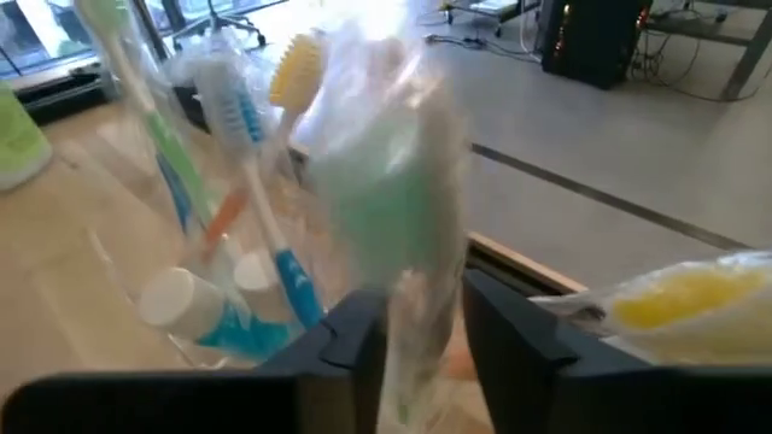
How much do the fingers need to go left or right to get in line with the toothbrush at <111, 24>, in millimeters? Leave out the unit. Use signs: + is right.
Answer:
-130
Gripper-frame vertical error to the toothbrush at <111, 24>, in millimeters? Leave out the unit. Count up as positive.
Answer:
74
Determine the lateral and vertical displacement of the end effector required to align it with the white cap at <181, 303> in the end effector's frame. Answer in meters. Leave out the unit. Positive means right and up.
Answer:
[-0.085, -0.021]
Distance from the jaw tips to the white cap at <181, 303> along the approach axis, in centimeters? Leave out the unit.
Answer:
2.1
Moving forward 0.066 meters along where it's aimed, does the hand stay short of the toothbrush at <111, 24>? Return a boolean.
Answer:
true
